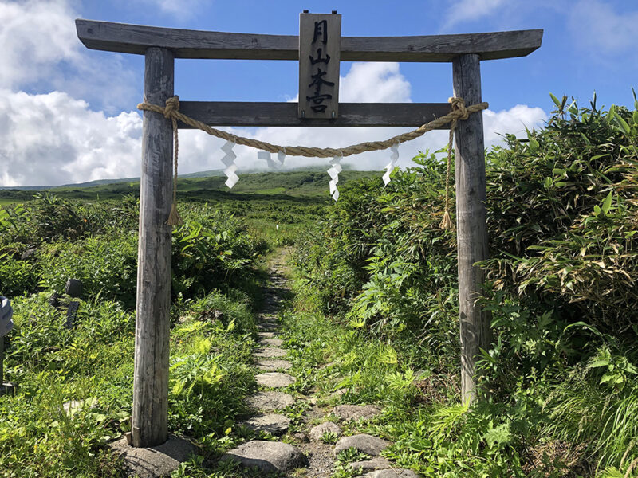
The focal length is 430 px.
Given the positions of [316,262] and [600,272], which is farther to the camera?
[316,262]

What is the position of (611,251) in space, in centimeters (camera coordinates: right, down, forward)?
(212, 9, 312)

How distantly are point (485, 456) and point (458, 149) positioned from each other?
259 centimetres

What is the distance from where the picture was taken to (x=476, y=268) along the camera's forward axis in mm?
3854

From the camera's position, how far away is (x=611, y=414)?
3.03 m

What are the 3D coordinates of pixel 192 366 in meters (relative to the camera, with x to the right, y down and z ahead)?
(-1.31, 1.32, 4.45)

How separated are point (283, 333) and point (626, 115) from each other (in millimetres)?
5564

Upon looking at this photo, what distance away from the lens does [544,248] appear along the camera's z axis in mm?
3525

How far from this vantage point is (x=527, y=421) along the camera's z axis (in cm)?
308

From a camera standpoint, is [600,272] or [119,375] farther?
[119,375]

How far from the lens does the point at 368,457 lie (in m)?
3.65

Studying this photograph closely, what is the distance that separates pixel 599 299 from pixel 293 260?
1058cm

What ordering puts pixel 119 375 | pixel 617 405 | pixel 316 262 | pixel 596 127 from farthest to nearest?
pixel 316 262 → pixel 119 375 → pixel 596 127 → pixel 617 405

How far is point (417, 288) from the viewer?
4859mm

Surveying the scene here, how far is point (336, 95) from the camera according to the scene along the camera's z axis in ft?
12.3

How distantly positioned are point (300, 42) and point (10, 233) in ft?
35.2

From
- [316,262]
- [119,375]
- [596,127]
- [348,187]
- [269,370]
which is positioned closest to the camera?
[596,127]

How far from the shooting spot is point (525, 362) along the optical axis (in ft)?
12.3

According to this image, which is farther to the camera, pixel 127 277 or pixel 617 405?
pixel 127 277

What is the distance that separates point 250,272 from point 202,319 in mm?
3134

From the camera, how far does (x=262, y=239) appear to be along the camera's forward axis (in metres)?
17.0

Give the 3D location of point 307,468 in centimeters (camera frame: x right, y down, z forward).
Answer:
(-10, 194, 362)

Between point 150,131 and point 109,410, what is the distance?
2.52 m
